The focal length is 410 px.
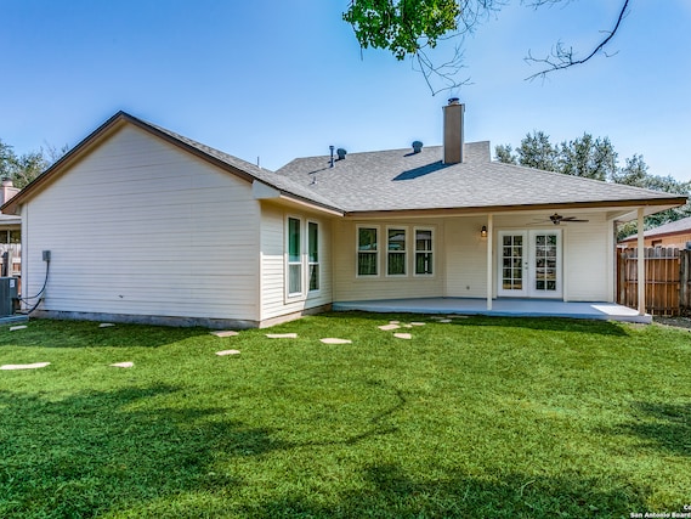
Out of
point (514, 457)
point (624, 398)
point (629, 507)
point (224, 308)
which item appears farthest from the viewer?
point (224, 308)

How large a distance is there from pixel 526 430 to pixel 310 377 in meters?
2.15

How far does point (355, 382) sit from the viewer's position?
409 cm

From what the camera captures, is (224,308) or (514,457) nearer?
(514,457)

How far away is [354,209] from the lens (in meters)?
9.52

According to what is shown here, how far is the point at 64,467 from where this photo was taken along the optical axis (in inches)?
94.4

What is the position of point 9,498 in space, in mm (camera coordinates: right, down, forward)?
(-1720, 1224, 2082)

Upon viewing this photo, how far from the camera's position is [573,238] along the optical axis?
34.0 feet

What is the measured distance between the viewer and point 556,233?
34.4ft

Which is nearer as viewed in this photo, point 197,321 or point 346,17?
point 346,17

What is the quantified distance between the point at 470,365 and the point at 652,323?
5376 millimetres

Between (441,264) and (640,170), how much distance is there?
28.8 m

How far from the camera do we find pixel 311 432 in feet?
9.48

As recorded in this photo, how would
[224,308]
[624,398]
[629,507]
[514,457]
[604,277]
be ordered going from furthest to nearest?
1. [604,277]
2. [224,308]
3. [624,398]
4. [514,457]
5. [629,507]

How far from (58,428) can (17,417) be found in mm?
504

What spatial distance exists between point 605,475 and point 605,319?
6.74 metres

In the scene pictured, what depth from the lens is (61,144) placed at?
31079 millimetres

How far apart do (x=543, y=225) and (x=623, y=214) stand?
5.73 feet

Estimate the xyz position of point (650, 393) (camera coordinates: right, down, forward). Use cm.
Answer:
(285, 125, 379)

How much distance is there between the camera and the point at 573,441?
2.75m

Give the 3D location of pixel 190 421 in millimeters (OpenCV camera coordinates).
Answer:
(-1186, 1233, 3105)

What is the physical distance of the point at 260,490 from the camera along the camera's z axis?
2149 mm
